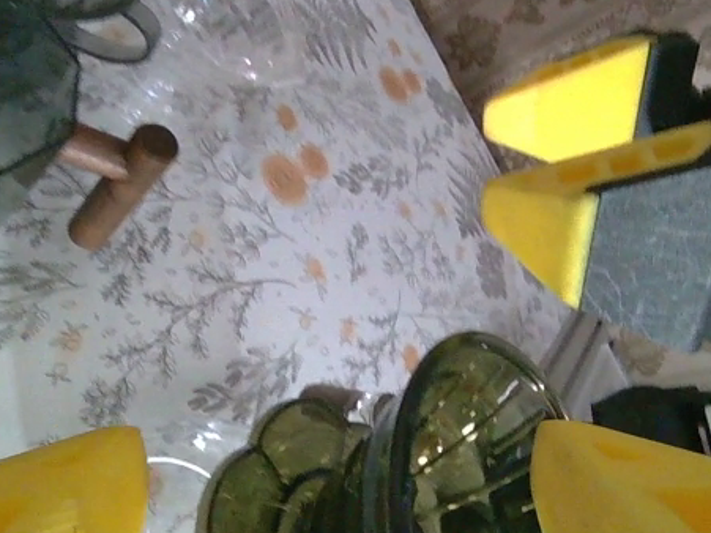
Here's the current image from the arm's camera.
The estimated width of the wooden handle at (153, 147) is 1.6 cm.
From the viewpoint of this photo, the wooden handle at (153, 147) is 23.8 cm away.
